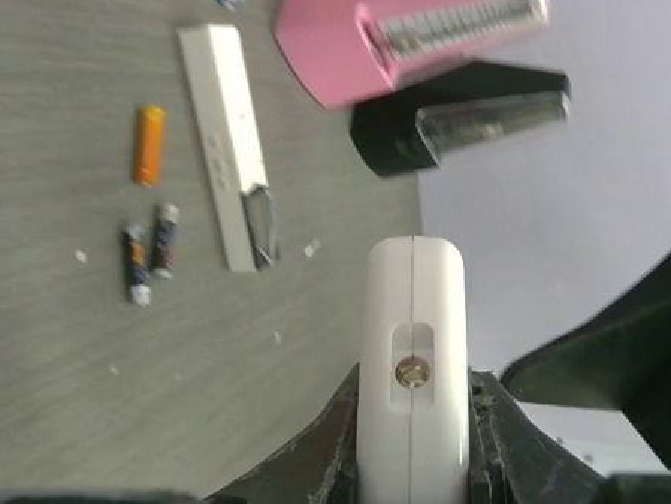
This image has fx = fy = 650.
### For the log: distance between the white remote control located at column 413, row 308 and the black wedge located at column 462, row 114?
53.3 cm.

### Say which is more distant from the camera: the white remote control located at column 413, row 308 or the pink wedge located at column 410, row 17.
The pink wedge.

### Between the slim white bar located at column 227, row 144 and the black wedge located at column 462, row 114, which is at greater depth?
The black wedge.

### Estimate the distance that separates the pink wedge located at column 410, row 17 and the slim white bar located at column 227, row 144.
18.1 cm.

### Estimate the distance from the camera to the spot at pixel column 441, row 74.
61.3 cm.

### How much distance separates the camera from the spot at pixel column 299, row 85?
54.5 cm.

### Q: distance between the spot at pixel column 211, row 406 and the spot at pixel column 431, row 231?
47.0 cm.

